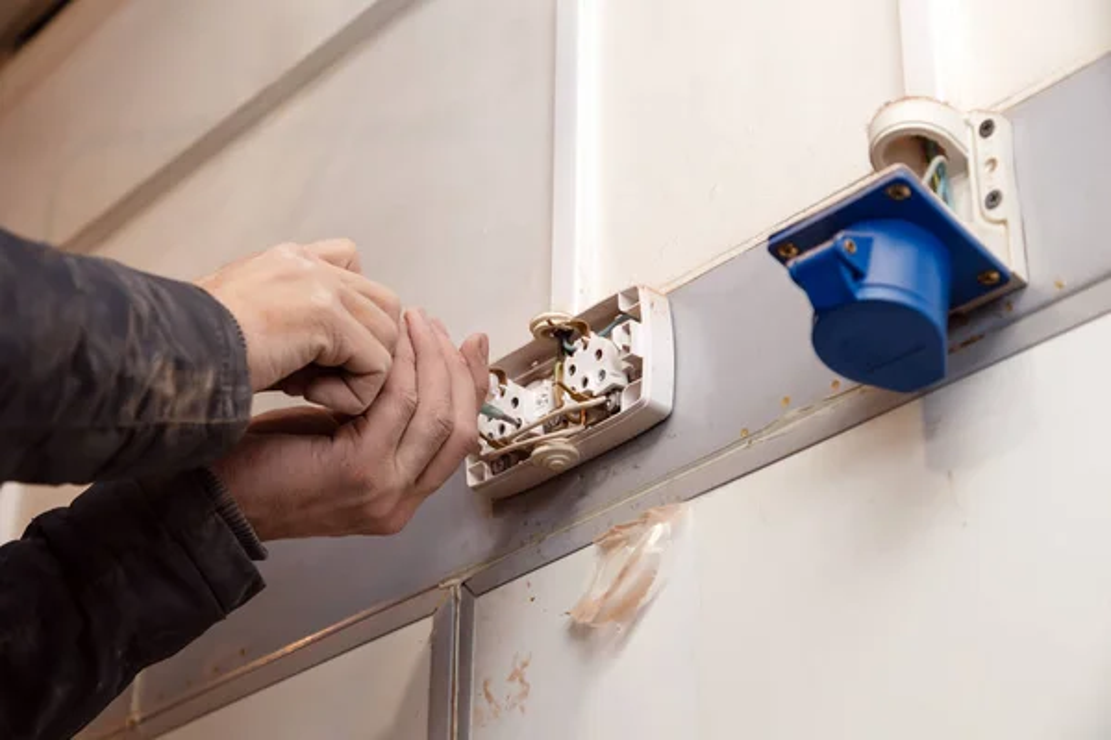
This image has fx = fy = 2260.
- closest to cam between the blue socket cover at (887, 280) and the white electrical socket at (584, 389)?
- The blue socket cover.
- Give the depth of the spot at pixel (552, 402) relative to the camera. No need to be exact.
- 104 centimeters.
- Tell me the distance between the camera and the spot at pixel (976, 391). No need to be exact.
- 90 centimeters.
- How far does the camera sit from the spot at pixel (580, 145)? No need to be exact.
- 114 centimeters.
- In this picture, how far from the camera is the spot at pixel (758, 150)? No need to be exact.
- 104 centimeters.
